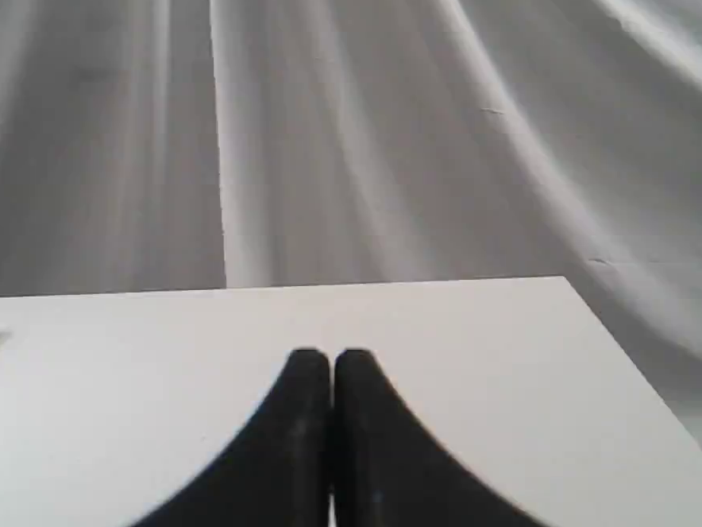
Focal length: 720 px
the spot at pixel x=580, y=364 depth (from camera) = 1.9 ft
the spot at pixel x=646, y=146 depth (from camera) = 4.6 ft
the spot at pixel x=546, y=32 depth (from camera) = 4.4 ft
